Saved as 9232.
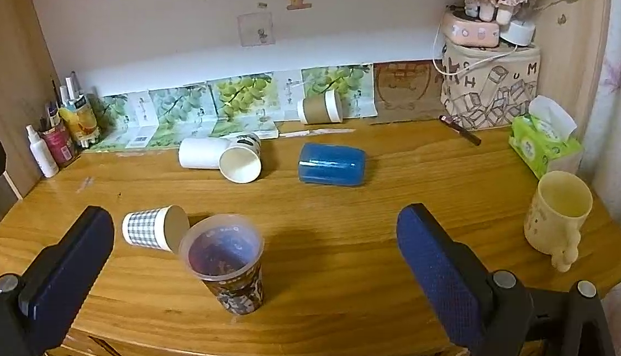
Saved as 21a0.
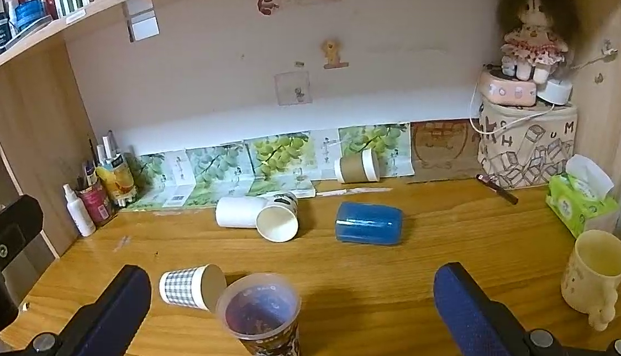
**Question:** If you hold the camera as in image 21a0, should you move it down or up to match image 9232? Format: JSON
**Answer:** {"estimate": "down"}

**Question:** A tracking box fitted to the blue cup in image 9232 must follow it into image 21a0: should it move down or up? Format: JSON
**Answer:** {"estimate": "down"}

